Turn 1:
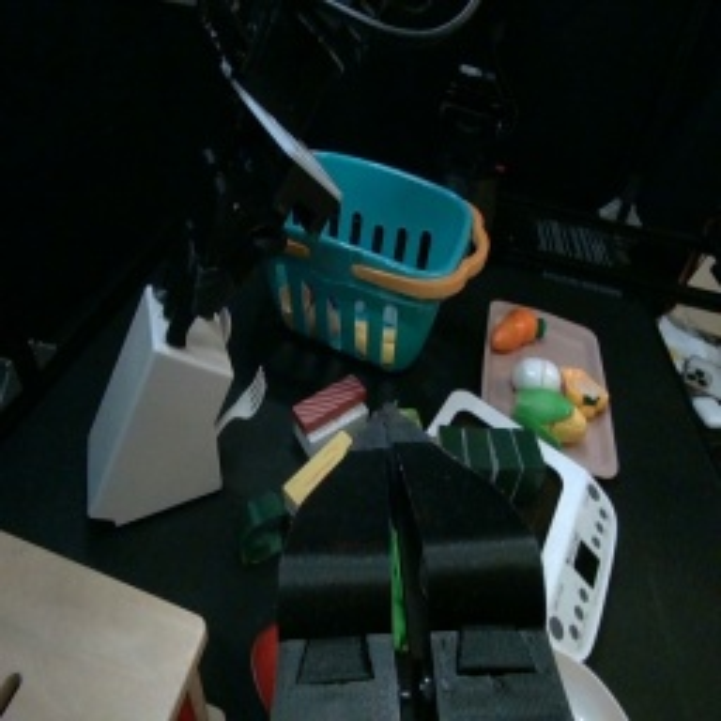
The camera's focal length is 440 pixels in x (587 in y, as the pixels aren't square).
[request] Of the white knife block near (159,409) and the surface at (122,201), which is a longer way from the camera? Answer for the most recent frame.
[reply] the surface at (122,201)
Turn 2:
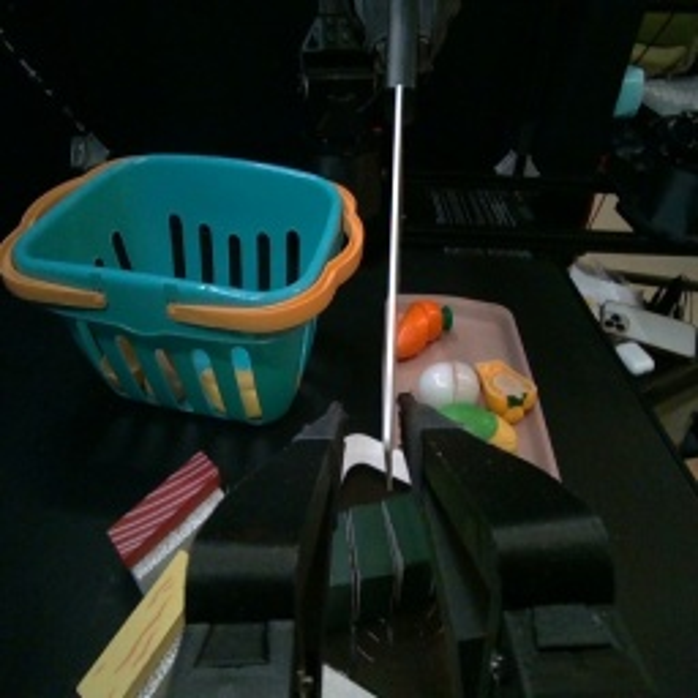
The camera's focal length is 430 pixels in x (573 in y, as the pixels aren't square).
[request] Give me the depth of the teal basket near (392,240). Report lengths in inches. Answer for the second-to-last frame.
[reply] 22.6 inches
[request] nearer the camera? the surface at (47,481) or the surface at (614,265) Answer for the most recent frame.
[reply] the surface at (47,481)
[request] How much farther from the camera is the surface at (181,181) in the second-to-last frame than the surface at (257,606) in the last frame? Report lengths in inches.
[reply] 24.1 inches
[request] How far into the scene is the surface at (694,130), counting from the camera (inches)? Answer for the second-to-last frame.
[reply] 30.9 inches
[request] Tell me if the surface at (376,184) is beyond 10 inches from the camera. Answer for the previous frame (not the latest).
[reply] yep
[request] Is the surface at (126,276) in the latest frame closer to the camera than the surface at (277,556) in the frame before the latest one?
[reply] nope
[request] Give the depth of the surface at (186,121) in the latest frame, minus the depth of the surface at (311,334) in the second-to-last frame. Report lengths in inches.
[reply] 7.2 inches
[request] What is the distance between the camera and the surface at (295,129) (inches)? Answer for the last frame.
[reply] 28.3 inches
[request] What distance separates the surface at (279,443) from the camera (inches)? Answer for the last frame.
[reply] 14.6 inches
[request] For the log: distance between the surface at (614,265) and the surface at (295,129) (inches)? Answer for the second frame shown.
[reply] 30.0 inches
